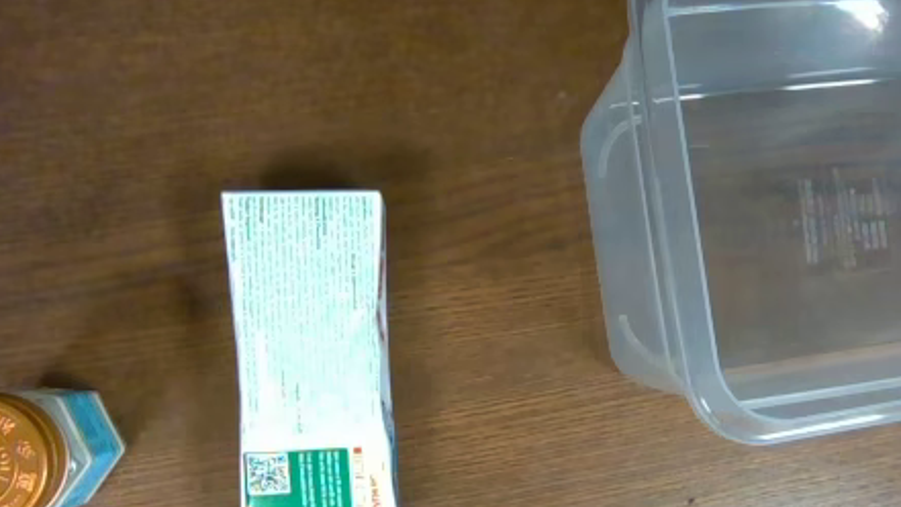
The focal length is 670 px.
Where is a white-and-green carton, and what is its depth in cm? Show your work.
Location: (305, 236)
Opposite edges: (240, 377), (387, 369)
Size in the image = sqrt((387 - 240)^2 + (377 - 369)^2) = 147 px
Actual size ≈ 4.6 cm
Distance from the camera = focal length * actual size / size in the image = 670 * 4.6 / 147 = 21.0 cm
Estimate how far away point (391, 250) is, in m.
0.249
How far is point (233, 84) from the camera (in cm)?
24.1
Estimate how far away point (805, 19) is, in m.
0.225
